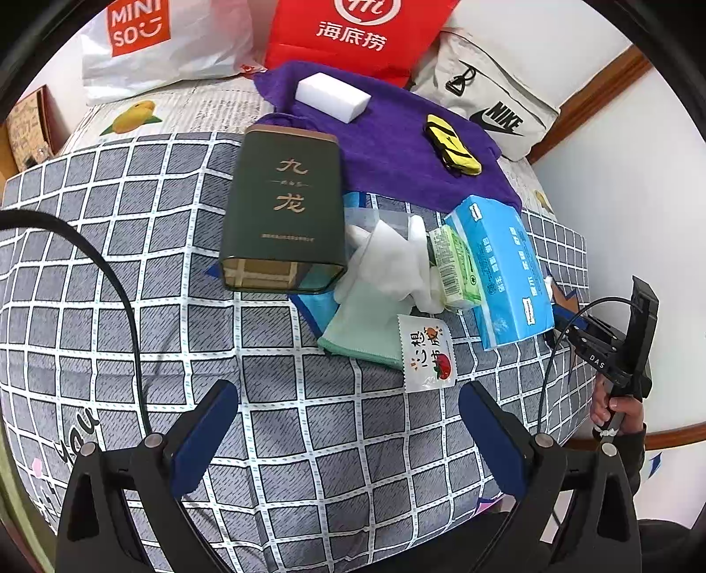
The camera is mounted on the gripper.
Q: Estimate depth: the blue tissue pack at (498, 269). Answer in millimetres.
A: 227 mm
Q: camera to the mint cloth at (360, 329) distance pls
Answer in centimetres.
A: 20.1 cm
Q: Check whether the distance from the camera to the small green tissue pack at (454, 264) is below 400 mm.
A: yep
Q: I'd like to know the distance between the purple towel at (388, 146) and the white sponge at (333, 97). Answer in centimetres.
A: 9.2 cm
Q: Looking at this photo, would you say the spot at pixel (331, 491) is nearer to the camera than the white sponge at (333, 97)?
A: yep
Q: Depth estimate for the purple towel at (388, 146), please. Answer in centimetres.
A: 29.0 cm
